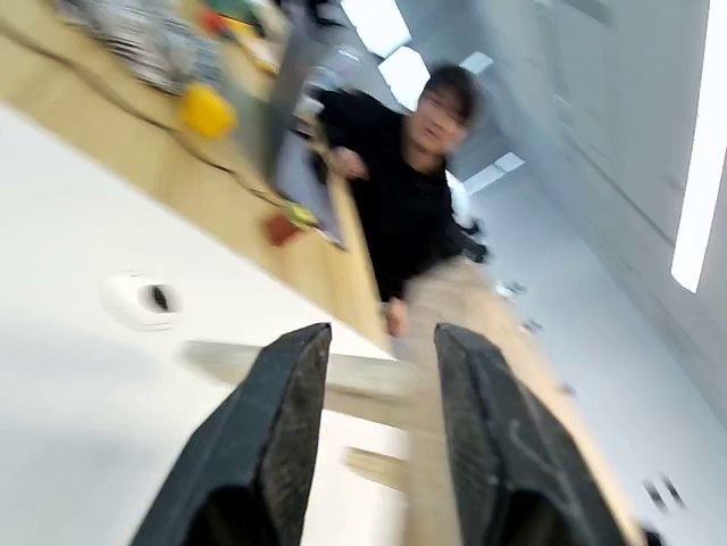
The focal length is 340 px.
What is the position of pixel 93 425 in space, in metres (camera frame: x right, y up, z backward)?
(-0.179, -0.081, -0.219)

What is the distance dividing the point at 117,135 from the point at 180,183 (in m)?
0.067

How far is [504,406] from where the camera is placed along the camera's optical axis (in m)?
0.062

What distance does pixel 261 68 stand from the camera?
77.0 centimetres

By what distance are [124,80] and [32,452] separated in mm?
388

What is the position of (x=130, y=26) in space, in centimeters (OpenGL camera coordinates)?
(-30.1, 33.6, -41.9)

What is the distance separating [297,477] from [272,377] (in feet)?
0.067

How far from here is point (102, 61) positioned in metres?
0.363

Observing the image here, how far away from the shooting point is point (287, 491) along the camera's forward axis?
0.207 feet

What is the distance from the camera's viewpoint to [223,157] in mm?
478

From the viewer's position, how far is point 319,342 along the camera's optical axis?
87mm

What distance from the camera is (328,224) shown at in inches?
27.77

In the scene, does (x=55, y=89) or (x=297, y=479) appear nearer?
(x=297, y=479)

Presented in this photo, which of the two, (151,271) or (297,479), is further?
(151,271)

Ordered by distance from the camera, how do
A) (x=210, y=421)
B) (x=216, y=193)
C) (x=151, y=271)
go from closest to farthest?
(x=210, y=421), (x=151, y=271), (x=216, y=193)

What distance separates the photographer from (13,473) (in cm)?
17.8

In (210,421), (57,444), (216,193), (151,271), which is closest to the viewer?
(210,421)

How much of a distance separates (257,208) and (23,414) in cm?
36.2

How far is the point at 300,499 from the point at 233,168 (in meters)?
0.507

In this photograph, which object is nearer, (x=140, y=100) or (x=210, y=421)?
(x=210, y=421)

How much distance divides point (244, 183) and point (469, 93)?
695 mm

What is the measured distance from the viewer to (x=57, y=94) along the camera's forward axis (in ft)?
0.988

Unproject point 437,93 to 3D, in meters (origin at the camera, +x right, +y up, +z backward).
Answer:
(0.168, 0.538, -0.904)
